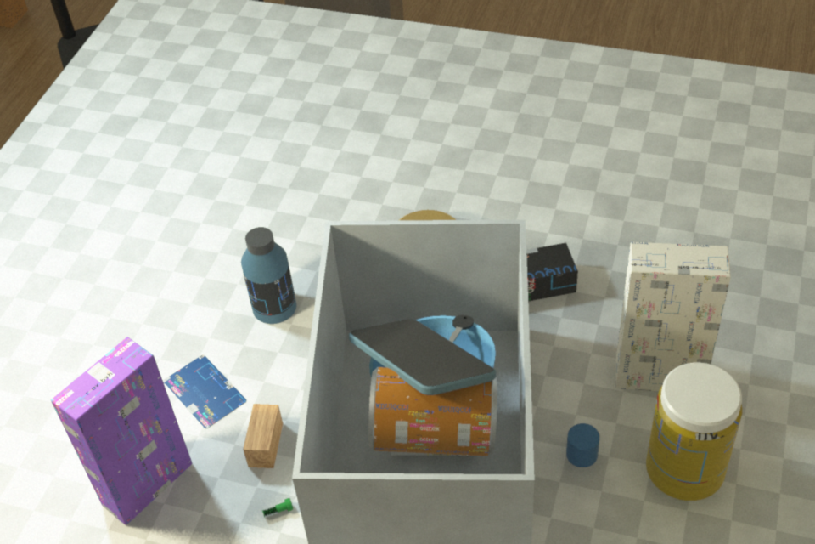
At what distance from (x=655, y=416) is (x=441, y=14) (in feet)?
7.41

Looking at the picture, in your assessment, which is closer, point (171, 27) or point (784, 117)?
point (784, 117)

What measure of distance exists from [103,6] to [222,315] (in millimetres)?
2231

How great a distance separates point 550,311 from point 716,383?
27.2 centimetres

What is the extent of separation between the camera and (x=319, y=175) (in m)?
1.45

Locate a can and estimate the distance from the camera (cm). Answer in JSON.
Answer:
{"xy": [430, 417], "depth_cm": 98.0}

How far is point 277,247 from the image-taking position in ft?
4.04

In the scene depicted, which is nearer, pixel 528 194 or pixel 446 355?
pixel 446 355

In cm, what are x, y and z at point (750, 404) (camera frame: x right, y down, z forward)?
(35.4, 13.6, 117.5)

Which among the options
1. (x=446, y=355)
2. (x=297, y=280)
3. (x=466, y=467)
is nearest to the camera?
(x=446, y=355)

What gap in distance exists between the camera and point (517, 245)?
1.15 meters

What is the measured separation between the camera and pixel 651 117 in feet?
4.87

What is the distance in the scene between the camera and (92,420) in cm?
100.5

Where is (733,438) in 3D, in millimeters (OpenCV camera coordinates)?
(298, 152, 1043)

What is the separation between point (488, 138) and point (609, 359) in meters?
0.38

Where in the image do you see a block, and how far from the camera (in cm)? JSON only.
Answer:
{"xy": [263, 436], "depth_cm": 114.3}

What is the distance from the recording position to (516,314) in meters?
1.23

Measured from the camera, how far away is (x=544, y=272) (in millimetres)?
1263

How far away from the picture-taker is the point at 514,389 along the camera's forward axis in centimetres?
120.0
